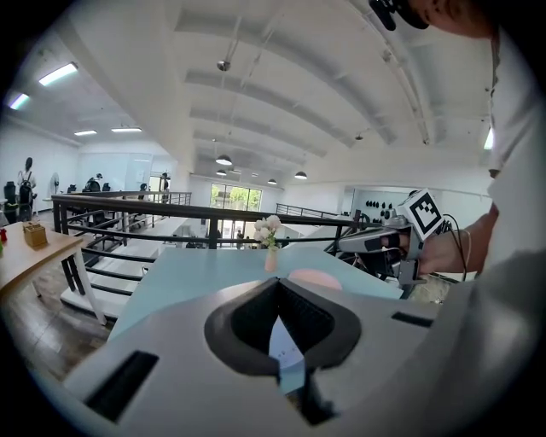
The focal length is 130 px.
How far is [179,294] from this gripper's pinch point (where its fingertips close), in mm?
482

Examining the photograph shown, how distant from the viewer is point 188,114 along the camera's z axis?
2995 millimetres

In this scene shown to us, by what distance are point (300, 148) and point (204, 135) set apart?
13.117ft

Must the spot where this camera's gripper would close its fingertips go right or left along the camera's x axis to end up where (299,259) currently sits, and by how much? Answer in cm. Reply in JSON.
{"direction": "right", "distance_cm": 15.4}

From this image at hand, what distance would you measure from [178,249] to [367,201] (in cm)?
680.8

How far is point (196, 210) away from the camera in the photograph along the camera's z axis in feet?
2.547

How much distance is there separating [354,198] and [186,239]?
660.0 centimetres

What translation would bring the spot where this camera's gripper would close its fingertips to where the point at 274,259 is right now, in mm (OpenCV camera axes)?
(-14, 178, 535)

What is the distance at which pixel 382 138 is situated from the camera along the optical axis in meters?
2.840

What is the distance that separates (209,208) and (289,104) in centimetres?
366.8

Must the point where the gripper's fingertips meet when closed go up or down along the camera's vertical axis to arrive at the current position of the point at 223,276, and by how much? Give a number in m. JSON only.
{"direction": "down", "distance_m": 0.225}

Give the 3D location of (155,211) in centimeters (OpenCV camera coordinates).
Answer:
(-76.8, -2.5, 65.0)

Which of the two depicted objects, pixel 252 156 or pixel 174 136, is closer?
pixel 174 136

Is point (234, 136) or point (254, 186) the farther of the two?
point (254, 186)

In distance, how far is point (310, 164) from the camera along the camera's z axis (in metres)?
6.200

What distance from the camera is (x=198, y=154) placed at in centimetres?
570.4

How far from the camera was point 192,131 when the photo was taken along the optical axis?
3886 mm

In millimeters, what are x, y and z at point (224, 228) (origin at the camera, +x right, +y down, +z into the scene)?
(-3110, 807, 7579)

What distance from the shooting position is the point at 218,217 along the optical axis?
85.6 centimetres

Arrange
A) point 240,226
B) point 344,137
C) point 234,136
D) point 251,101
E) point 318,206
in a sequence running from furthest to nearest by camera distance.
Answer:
point 240,226, point 318,206, point 234,136, point 344,137, point 251,101

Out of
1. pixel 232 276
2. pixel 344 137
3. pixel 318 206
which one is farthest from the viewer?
pixel 318 206

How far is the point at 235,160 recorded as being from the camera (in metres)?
6.099

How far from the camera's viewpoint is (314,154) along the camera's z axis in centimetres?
528.5

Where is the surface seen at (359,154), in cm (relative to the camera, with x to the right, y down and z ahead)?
(314.1, -225.5, 405.0)

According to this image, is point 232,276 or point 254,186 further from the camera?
point 254,186

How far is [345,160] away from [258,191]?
4.541 meters

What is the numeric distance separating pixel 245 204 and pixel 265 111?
4.561m
